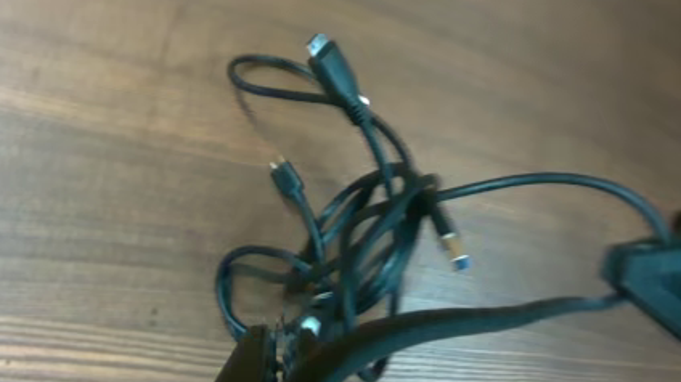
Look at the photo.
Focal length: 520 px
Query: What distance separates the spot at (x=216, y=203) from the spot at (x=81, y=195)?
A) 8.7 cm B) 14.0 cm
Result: A
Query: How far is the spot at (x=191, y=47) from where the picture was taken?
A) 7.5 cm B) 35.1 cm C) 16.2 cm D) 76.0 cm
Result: B
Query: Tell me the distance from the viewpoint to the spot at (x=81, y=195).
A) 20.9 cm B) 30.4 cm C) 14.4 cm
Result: B
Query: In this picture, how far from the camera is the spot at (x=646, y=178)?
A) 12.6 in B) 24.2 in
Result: B
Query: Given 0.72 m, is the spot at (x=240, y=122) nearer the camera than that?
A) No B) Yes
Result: B
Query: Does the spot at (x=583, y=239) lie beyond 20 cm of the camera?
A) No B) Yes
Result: B
